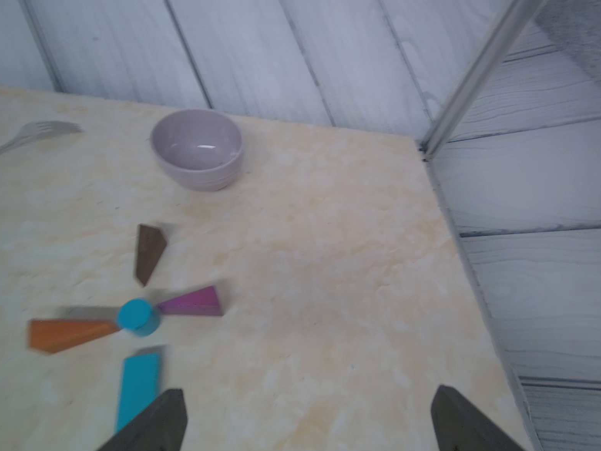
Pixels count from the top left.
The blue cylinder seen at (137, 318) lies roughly 22.3 centimeters from the fingertips.
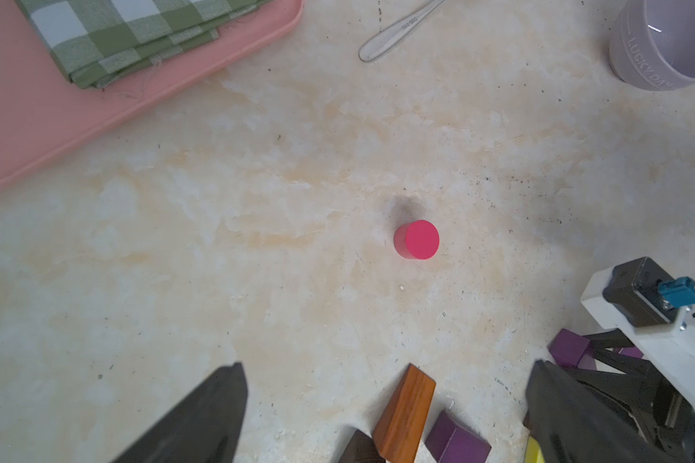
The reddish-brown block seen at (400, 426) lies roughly 18.8 centimeters from the fingertips.
